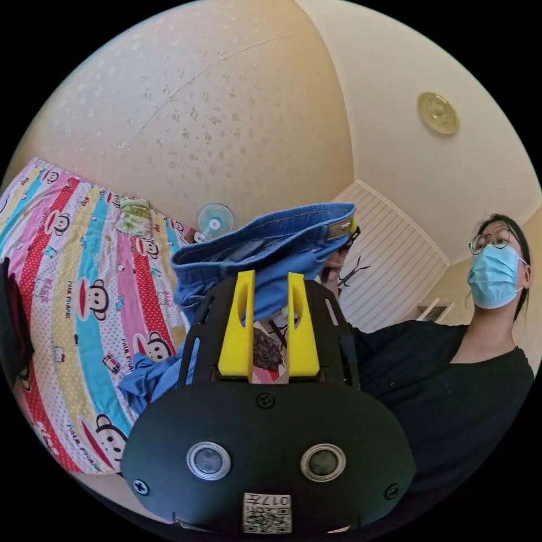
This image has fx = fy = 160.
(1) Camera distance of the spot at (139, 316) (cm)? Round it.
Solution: That's 61 cm.
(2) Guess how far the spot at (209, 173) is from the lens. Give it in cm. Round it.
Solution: 123 cm from the camera.
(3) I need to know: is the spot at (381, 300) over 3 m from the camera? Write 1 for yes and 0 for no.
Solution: 0
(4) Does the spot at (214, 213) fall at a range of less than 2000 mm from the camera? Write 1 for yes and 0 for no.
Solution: 1
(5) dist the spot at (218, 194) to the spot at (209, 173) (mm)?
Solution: Just about 250 mm.
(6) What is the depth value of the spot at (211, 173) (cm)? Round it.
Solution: It's 123 cm away.
